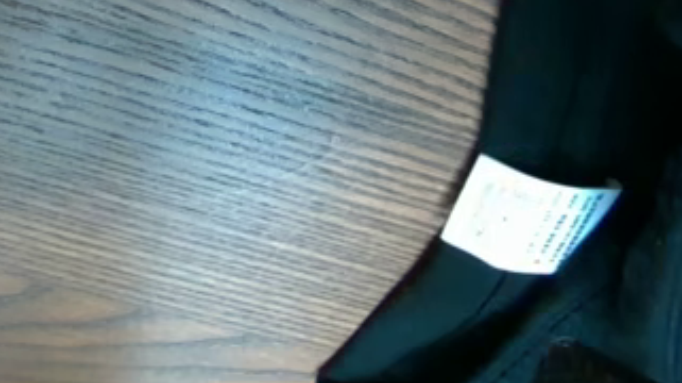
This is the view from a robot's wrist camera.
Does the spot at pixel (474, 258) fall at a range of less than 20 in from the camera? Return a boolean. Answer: true
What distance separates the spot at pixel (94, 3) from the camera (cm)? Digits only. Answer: 13.0
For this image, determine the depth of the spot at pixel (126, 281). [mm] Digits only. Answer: 189
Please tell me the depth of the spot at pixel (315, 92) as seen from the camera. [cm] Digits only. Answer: 15.1
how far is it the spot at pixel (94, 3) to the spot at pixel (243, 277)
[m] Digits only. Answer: 0.089
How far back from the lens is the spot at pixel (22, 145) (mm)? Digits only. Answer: 153
